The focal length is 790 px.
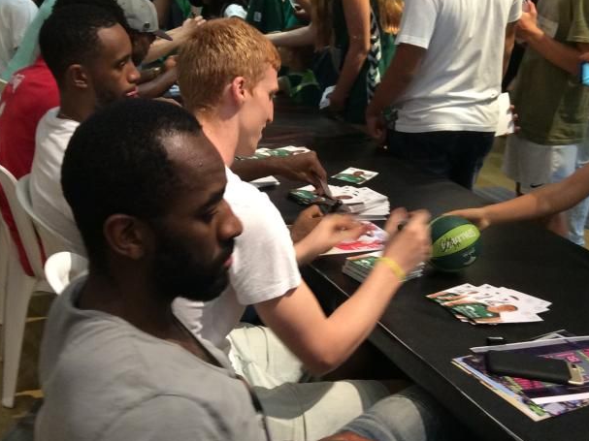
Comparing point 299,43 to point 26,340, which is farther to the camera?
point 299,43

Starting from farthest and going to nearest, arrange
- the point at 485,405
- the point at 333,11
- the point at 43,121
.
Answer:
the point at 333,11
the point at 43,121
the point at 485,405

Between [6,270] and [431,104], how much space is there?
1690 mm

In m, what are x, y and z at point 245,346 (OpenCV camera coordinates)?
(-0.12, 0.31, 1.92)

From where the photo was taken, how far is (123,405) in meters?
0.88

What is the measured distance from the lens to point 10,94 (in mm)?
2513

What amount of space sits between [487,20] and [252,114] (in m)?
1.31

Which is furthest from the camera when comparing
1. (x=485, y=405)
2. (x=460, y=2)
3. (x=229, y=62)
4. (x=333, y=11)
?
(x=333, y=11)

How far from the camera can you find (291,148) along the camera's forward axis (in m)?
2.80

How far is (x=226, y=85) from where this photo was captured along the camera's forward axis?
68.4 inches

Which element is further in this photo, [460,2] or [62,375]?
[460,2]

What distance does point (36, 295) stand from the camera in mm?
3367

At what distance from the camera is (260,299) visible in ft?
4.79

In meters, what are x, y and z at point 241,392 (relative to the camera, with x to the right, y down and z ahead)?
(-0.07, 0.22, 1.02)

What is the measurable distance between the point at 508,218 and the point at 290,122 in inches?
52.5

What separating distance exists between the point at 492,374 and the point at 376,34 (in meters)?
2.05

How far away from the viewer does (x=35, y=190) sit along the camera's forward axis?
207 cm

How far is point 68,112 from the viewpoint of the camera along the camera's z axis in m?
2.15

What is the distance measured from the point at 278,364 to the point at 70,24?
118 cm

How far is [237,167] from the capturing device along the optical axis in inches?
95.2

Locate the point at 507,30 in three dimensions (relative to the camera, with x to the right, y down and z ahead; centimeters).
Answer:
(81, -72, 307)

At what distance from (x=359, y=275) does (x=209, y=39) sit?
2.11ft
